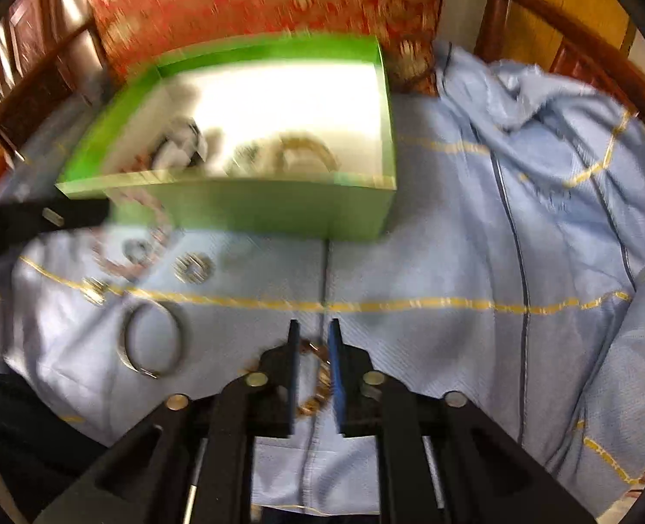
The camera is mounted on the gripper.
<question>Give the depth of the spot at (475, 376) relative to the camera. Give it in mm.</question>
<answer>The depth is 146 mm.</answer>
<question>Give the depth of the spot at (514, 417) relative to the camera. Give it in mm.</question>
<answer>The depth is 132 mm.</answer>
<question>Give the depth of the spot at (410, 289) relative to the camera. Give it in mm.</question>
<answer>The depth is 176 mm.</answer>
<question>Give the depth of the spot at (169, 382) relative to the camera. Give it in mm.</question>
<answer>The depth is 153 mm.</answer>
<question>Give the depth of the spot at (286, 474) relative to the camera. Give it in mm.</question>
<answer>The depth is 125 mm.</answer>
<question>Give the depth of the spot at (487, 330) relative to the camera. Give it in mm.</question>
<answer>The depth is 157 mm.</answer>
